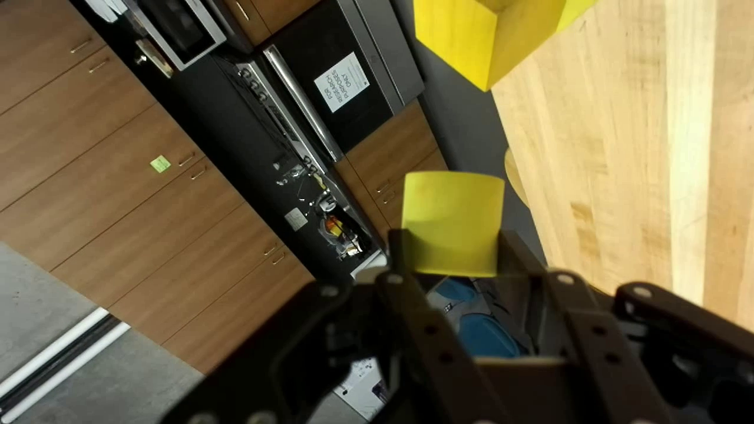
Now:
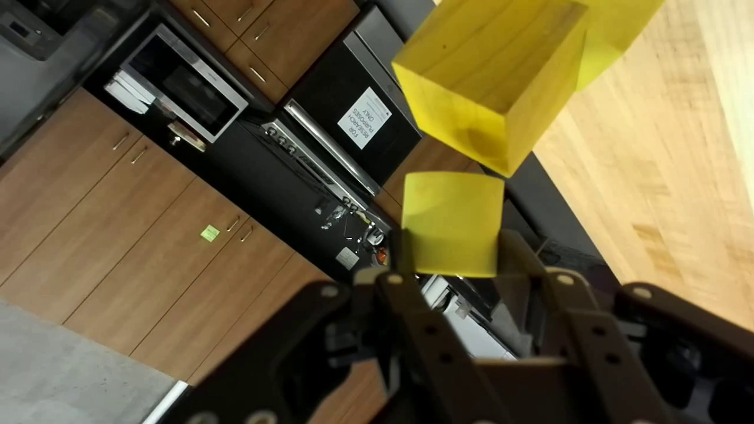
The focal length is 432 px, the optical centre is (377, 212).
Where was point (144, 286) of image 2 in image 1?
[78, 203]
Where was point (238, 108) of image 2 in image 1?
[214, 41]
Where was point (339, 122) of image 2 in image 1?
[316, 80]
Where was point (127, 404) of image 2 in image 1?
[38, 321]
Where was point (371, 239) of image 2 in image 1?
[323, 205]
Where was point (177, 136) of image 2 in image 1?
[143, 55]
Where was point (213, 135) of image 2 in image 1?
[183, 63]
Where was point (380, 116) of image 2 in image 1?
[358, 84]
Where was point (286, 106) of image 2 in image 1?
[266, 50]
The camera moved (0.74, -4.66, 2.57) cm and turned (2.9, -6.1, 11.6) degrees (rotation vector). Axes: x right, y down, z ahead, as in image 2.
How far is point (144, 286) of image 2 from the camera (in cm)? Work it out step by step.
Match in image 1: (78, 203)
Lens distortion: small
With the camera's turn undone = (78, 203) rotated by (-2.9, 6.1, -11.6) degrees = (146, 277)
Shift in y = 277 - 286 = -9 px, too small to triangulate
Depth by eye ≈ 245.7 cm
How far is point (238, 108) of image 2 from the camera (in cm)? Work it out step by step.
Match in image 1: (214, 41)
Lens distortion: small
With the camera's turn undone = (214, 41) rotated by (-2.9, 6.1, -11.6) degrees = (240, 101)
Shift in y = 101 - 108 = -7 px, too small to triangulate
Depth by eye ≈ 237.9 cm
